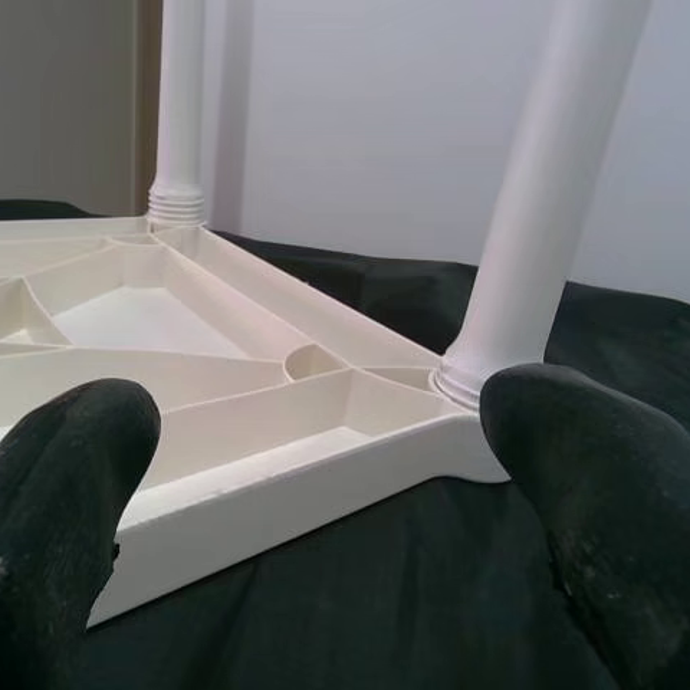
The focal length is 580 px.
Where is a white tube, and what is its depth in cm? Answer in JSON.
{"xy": [575, 97], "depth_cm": 22.6}
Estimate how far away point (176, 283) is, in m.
0.438
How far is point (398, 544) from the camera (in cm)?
23.3
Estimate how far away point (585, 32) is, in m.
0.220
